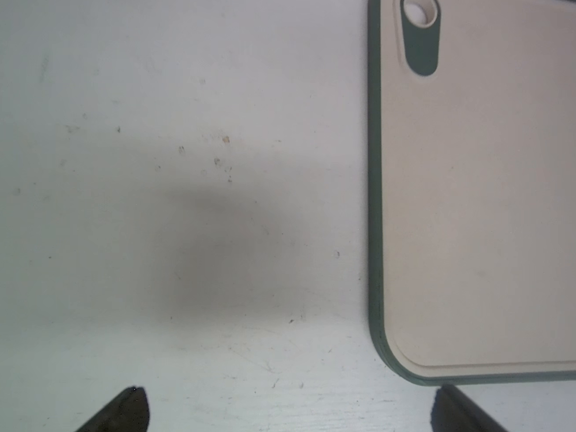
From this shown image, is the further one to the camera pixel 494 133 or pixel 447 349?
pixel 494 133

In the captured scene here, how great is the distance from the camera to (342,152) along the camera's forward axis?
0.20 metres

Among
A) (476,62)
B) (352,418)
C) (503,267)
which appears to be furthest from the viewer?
(476,62)

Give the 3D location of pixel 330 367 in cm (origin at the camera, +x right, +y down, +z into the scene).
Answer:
(2.6, 8.7, 17.7)

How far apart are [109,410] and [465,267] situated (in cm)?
20.8

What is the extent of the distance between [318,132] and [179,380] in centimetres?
16.3

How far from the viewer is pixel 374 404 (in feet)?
0.58

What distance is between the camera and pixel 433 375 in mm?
182

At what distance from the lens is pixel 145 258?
169 mm

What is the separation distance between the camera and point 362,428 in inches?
6.83

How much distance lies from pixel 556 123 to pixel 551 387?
0.18 metres

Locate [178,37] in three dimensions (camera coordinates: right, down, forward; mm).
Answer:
(-69, -105, 194)

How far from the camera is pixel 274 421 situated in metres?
0.17

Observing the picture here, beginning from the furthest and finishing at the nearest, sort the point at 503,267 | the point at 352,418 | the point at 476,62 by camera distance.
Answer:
the point at 476,62, the point at 503,267, the point at 352,418

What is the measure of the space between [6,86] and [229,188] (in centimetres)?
13.4

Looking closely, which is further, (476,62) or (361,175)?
(476,62)

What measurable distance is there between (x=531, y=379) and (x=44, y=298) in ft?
1.00

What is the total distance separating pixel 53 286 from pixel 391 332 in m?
0.19

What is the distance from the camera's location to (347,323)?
0.597 ft

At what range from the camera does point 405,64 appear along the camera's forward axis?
215mm

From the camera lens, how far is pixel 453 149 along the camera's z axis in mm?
211

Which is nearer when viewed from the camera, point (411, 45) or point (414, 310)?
point (414, 310)

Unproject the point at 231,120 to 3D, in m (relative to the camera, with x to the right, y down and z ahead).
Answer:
(-0.035, -0.055, 0.190)
